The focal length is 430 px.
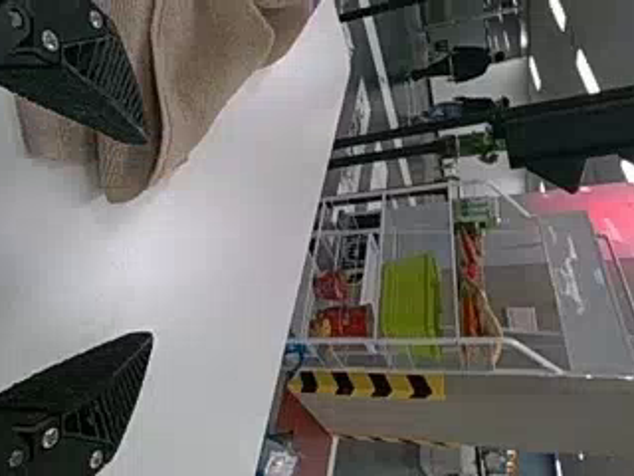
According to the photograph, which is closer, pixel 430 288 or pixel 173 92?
pixel 173 92

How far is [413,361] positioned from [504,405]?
0.70 m

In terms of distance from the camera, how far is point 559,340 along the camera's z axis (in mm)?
1949

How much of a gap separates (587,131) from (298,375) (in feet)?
5.81

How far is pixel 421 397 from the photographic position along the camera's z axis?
203.3 cm

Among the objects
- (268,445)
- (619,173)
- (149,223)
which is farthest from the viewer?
(619,173)

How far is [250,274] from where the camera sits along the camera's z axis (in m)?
0.41

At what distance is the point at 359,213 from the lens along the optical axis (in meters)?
2.80

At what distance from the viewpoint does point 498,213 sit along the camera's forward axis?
172.1cm

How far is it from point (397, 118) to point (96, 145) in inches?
259.43

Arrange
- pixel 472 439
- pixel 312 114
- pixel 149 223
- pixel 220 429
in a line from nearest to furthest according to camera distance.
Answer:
pixel 149 223
pixel 220 429
pixel 312 114
pixel 472 439

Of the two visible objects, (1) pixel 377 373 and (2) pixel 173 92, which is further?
(1) pixel 377 373

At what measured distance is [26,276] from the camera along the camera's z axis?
0.21 m

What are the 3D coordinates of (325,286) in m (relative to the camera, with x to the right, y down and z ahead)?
(0.035, 0.190, 1.686)

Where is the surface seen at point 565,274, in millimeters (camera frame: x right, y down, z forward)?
(948, 140, 1635)

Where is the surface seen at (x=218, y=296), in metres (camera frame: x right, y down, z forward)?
(-0.081, 0.049, 0.357)

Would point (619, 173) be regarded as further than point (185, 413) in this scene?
Yes

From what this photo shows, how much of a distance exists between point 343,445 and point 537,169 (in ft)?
7.36

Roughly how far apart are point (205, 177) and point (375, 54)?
18.604ft

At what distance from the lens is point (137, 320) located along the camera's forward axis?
272mm

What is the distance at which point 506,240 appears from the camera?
2227 mm

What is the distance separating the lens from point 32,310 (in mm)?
209

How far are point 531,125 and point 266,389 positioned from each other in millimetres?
1885
